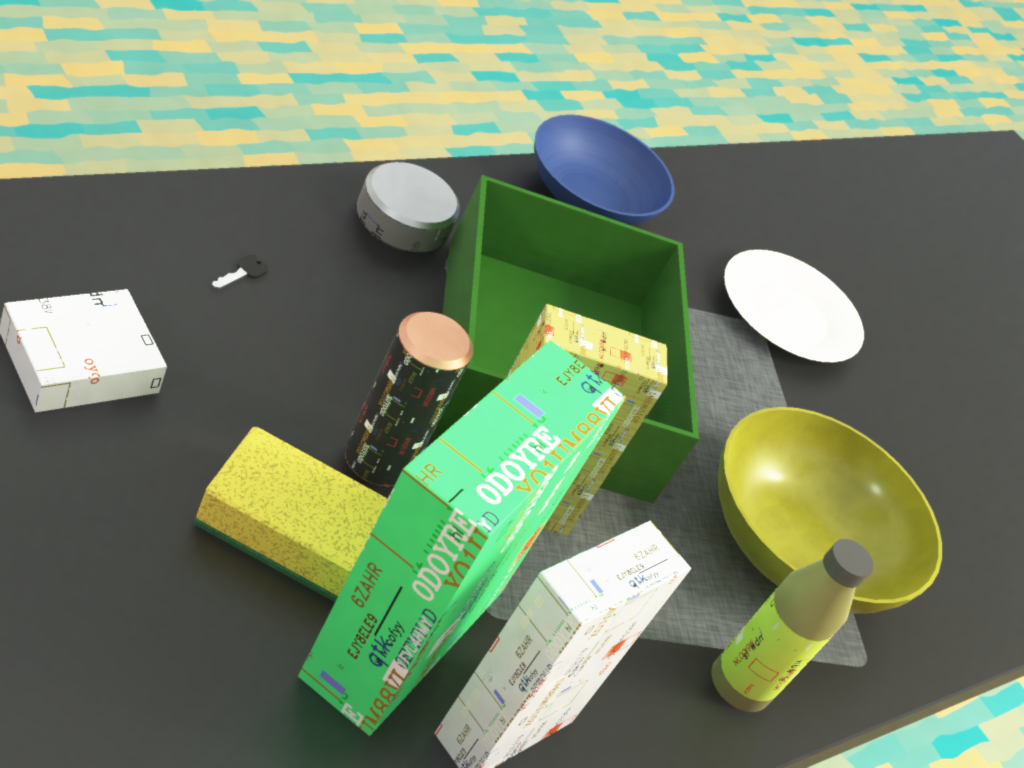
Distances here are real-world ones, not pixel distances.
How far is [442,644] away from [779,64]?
9.602ft

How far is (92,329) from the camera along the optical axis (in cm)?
99.4

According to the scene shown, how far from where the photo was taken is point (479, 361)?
3.813 ft

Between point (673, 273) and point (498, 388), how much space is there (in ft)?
1.430

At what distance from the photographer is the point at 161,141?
2480mm

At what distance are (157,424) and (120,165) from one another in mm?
1511

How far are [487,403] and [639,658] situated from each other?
288mm

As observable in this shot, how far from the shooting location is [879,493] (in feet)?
3.905

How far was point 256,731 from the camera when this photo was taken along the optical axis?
0.865 m

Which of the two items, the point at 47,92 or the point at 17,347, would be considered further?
the point at 47,92

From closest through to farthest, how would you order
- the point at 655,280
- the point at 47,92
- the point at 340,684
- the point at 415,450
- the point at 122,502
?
the point at 340,684 → the point at 122,502 → the point at 415,450 → the point at 655,280 → the point at 47,92

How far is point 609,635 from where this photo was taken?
0.838 m

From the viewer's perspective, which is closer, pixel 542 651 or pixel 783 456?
pixel 542 651

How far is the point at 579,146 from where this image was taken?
1.413 meters

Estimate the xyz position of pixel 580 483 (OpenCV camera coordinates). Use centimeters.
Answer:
(4.9, 7.1, 102.9)

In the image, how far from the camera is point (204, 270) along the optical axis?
3.671 ft

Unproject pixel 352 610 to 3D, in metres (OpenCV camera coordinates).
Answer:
(-0.094, 0.133, 0.842)
